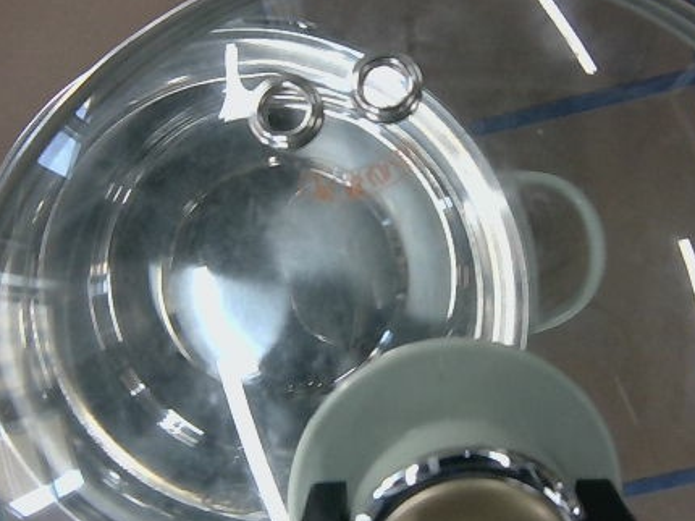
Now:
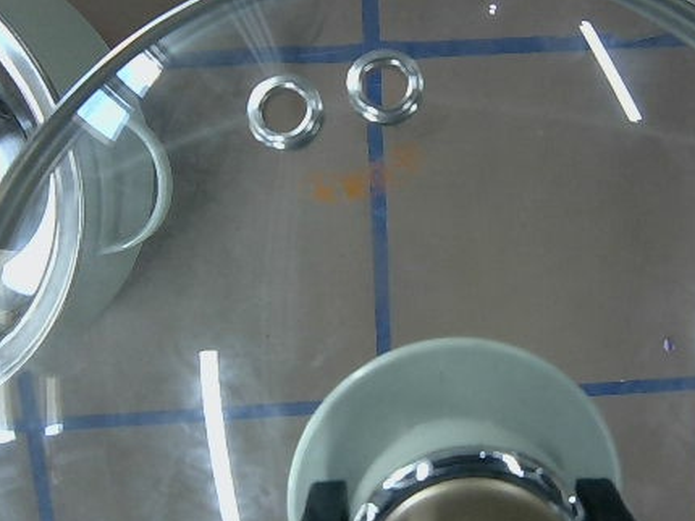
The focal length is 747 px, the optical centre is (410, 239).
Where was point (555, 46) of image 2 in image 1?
out of view
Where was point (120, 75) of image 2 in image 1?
moved
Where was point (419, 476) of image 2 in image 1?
moved
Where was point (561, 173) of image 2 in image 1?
out of view
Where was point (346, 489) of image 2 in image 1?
moved
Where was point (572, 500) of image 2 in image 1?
moved
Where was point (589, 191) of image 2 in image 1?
out of view
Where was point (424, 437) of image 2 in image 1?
moved
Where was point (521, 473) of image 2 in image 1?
moved
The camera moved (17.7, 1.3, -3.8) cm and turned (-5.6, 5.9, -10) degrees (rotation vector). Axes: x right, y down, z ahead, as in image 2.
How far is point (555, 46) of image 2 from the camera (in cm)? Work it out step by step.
Match in image 1: out of view, so can't triangulate
Estimated depth ≈ 46.1 cm
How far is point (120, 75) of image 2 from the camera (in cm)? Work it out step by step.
Match in image 1: it moved, so can't triangulate
Estimated depth ≈ 17.8 cm
